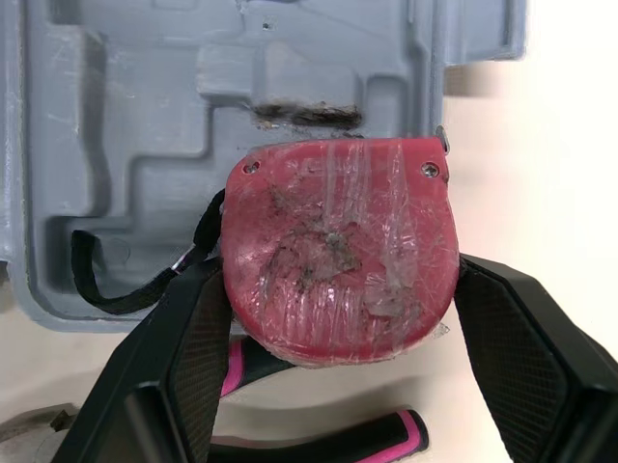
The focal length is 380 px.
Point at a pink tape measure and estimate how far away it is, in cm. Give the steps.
Location: (338, 251)
Edge pixels: (223, 261), (457, 242)
Size in pixels = sqrt((457 - 223)^2 + (261 - 242)^2) = 235 px
True size: about 5.4 cm
Depth = focal length * true size / size in pixels = 380 * 5.4 / 235 = 8.7 cm
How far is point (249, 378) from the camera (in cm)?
12.3
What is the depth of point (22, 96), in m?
0.105
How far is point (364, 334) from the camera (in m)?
0.082
